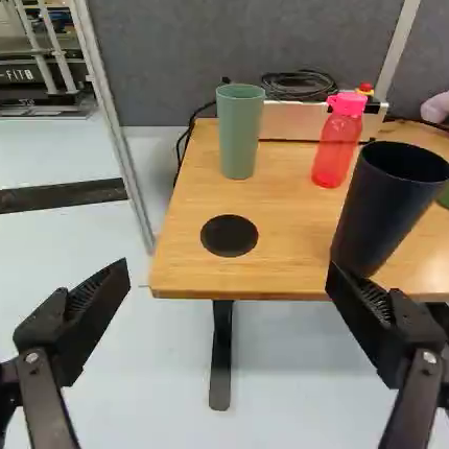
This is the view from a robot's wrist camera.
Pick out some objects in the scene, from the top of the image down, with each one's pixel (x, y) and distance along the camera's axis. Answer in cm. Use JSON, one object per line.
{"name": "black coiled cable", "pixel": [303, 85], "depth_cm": 70.9}
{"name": "green cup", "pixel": [239, 105], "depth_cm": 41.2}
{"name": "pink water bottle", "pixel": [340, 133], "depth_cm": 42.9}
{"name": "black round coaster", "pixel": [228, 235], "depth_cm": 39.5}

